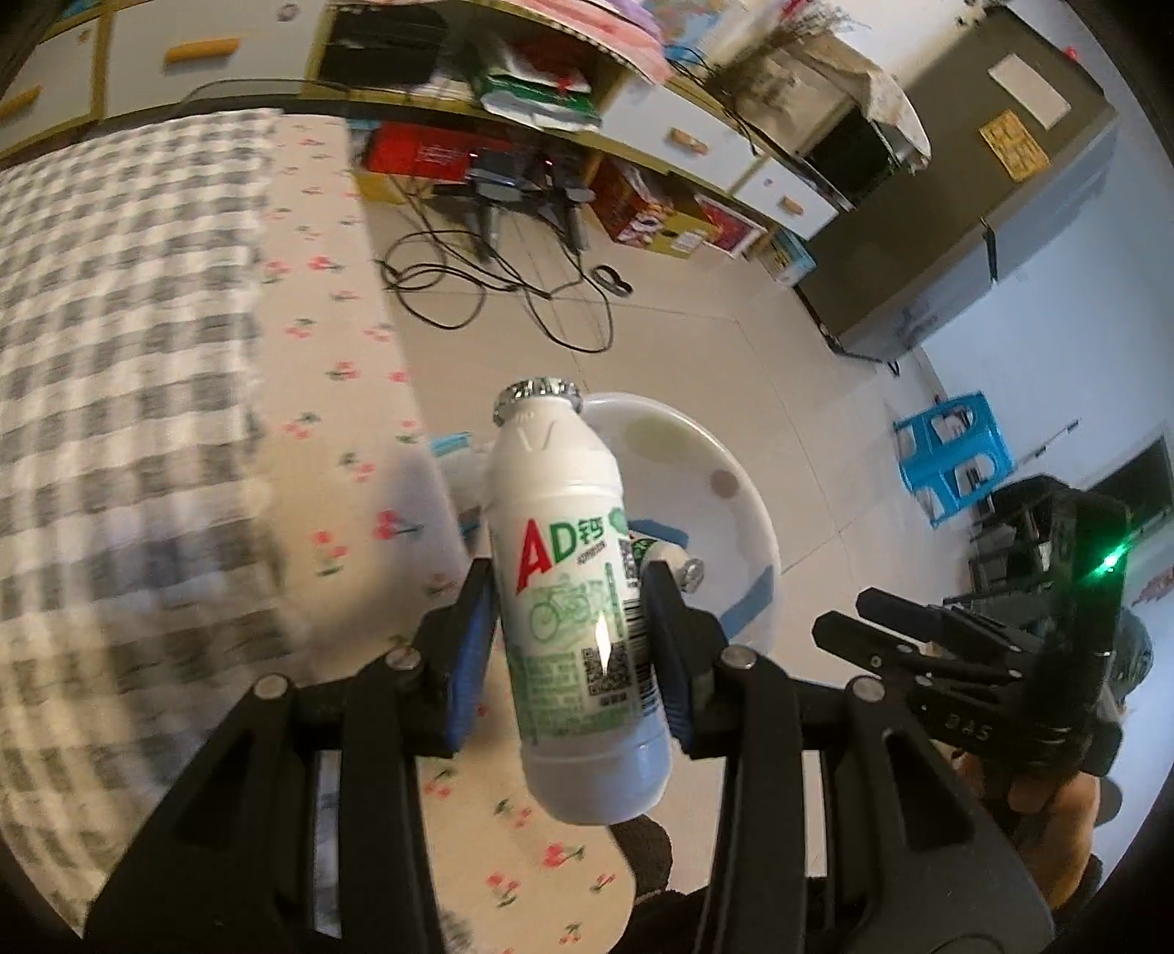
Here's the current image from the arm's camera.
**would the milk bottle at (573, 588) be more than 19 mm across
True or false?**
True.

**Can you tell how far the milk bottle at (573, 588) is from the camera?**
The depth is 9.4 cm.

